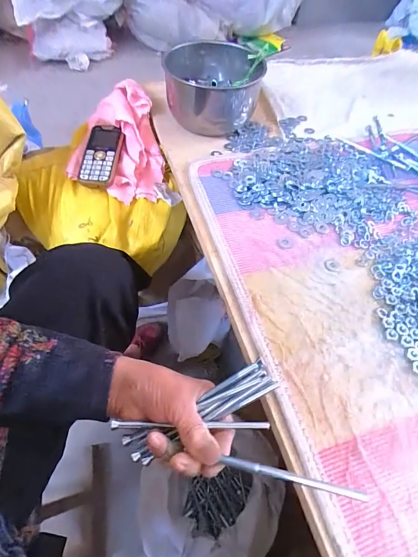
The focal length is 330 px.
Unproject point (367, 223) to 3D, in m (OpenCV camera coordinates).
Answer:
(0.229, -0.080, 0.471)

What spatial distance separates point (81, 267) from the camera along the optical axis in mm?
417

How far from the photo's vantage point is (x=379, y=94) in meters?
0.798

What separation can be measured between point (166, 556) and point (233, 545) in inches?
4.36

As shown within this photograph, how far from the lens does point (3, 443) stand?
1.175 ft

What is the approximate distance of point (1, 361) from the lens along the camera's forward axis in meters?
0.317

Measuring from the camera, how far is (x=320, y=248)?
0.442m

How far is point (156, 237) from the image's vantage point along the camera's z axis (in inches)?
21.95

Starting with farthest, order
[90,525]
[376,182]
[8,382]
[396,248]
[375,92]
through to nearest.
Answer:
[375,92], [90,525], [376,182], [396,248], [8,382]

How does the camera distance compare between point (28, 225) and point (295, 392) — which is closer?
point (295, 392)

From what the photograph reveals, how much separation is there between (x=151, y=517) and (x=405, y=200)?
2.181ft

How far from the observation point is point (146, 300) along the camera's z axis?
0.727 metres

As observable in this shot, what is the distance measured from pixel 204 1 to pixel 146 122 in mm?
1219

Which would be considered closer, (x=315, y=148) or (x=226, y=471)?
(x=315, y=148)

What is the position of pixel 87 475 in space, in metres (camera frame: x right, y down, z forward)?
(-0.264, 0.427, 0.705)

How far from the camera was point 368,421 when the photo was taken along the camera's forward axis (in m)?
0.318

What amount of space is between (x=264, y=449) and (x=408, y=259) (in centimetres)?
43.0

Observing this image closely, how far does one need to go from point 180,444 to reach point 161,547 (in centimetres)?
38.2

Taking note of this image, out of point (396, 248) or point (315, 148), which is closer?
point (396, 248)

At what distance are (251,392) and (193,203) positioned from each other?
27.0cm

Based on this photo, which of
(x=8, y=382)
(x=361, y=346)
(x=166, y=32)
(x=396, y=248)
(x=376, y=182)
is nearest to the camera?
(x=8, y=382)

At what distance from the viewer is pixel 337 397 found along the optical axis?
32.7 cm

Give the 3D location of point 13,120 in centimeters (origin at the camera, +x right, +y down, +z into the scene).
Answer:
(-26.1, -21.1, 43.5)
